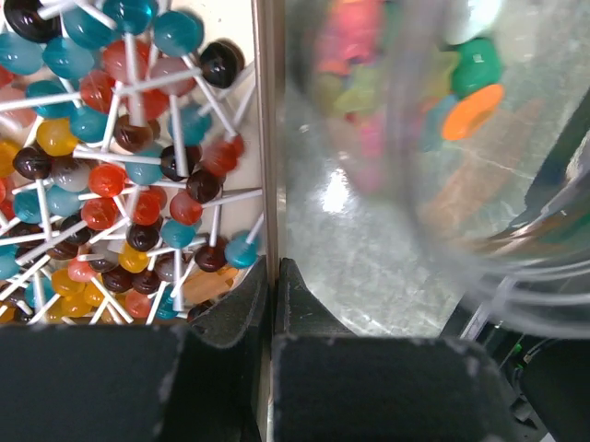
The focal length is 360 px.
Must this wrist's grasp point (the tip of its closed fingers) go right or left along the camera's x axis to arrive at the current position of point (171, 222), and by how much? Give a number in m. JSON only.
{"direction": "left", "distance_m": 0.054}

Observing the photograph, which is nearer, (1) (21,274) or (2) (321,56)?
(2) (321,56)

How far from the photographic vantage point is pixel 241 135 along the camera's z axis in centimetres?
16.0

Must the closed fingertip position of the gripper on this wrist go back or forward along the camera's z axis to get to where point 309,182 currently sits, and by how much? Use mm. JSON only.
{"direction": "forward", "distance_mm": 27}

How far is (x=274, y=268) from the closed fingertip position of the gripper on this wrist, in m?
0.028

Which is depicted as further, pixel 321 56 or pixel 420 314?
pixel 420 314

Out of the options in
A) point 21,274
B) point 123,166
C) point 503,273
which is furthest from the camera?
point 503,273

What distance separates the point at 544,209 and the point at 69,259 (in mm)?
242

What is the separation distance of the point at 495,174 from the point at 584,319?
0.358ft

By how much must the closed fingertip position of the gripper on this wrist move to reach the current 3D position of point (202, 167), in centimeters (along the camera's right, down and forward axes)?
(-3.6, -4.3, 1.4)

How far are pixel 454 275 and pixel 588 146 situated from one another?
9.0cm

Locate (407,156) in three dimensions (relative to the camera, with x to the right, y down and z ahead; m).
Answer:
(0.054, -0.032, 0.171)

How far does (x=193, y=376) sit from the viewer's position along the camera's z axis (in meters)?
0.041

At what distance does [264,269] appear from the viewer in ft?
0.419

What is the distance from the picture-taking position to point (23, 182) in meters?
0.165

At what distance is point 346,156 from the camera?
171 millimetres

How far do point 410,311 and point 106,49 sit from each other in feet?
0.664

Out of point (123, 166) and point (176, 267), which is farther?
point (176, 267)

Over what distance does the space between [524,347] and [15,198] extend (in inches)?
11.36

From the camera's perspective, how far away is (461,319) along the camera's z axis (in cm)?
22.1

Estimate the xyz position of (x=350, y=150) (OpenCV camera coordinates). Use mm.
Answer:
(27, -34, 169)

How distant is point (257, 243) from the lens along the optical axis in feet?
0.594

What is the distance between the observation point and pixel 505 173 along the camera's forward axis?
0.581 ft

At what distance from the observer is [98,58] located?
0.455 ft

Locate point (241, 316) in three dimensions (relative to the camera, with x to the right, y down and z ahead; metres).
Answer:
(-0.013, 0.022, 0.086)

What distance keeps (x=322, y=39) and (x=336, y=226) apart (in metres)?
0.088

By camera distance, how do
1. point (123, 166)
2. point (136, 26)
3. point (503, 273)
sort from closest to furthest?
point (136, 26) < point (123, 166) < point (503, 273)
